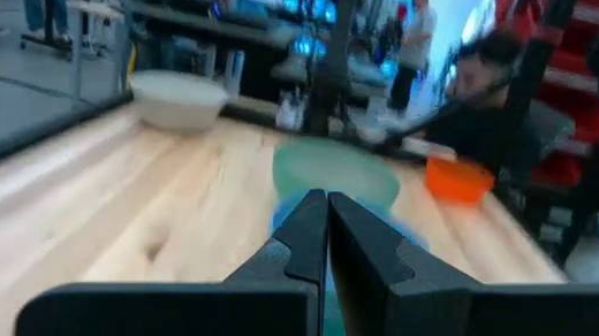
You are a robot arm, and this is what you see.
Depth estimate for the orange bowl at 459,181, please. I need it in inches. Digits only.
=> 25.3
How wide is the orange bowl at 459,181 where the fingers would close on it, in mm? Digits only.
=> 120
